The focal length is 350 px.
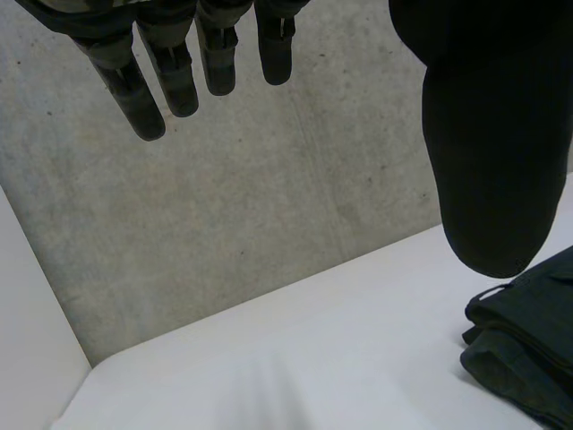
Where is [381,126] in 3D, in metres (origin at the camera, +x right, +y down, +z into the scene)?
(0.200, -0.194, 0.745)

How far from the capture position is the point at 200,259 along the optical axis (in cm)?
71.2

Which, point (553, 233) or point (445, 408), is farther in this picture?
point (553, 233)

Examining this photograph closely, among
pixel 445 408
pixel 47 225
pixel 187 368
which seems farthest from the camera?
pixel 47 225

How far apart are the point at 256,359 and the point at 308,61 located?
558 mm

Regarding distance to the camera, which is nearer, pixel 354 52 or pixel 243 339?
pixel 243 339

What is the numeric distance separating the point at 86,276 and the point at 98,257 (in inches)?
1.71

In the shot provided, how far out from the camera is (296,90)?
0.70 m

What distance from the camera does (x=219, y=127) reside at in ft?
2.25

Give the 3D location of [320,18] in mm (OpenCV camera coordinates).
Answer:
(65, -395, 691)

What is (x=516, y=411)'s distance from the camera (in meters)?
0.29

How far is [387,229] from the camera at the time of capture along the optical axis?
2.558 ft

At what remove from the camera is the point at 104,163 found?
2.146 feet

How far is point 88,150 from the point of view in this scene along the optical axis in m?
0.65

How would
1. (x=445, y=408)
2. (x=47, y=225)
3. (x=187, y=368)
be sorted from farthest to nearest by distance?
1. (x=47, y=225)
2. (x=187, y=368)
3. (x=445, y=408)

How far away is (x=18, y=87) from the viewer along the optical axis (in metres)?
0.61

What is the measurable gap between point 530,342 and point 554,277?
0.322ft

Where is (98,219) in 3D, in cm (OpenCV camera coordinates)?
(-35.9, 0.2, 66.6)

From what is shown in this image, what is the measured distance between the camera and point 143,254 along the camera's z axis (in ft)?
2.26

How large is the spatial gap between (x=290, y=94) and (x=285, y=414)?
0.56 m

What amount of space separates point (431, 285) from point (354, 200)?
0.885 ft

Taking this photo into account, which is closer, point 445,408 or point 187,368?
point 445,408

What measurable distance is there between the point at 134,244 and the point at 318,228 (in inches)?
14.59
